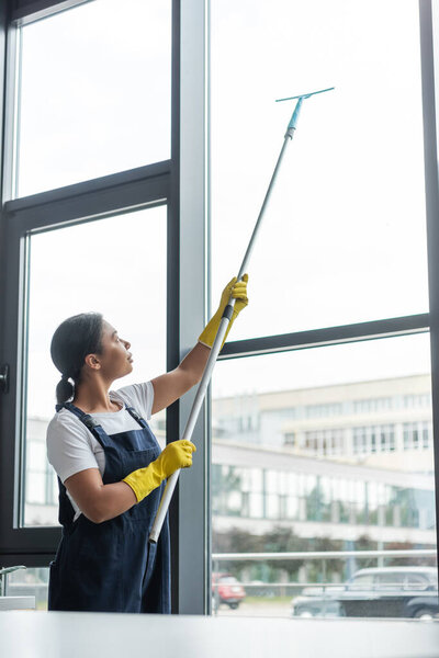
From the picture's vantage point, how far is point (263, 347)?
2355 mm

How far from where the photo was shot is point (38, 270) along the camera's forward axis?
9.48 feet

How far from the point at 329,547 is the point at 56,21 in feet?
14.6

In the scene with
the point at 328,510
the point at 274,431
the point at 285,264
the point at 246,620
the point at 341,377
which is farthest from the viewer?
the point at 274,431

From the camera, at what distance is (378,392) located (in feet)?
14.3

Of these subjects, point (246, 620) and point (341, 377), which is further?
point (341, 377)

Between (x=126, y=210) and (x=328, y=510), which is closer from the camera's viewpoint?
(x=126, y=210)

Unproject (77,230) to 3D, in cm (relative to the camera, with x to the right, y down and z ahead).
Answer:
(-46, -32, 284)

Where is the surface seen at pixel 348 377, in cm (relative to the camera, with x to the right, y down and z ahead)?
(42, 16, 283)

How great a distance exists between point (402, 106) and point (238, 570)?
3685mm

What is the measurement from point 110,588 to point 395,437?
10.2 ft

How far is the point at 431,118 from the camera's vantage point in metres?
2.06

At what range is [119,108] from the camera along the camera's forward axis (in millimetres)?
2805

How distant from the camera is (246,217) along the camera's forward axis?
2490 millimetres

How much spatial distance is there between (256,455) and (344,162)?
15.1 feet

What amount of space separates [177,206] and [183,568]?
101 centimetres

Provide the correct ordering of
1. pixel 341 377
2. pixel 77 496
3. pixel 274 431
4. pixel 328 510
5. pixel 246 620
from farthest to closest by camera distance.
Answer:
1. pixel 274 431
2. pixel 328 510
3. pixel 341 377
4. pixel 77 496
5. pixel 246 620

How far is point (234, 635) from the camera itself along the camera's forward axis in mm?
501

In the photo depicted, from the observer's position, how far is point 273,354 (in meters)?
2.37

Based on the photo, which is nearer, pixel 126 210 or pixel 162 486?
pixel 162 486

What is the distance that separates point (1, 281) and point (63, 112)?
1.98ft

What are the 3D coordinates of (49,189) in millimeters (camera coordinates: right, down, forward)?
(-564, -466, 2902)

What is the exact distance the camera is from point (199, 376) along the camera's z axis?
2332 millimetres
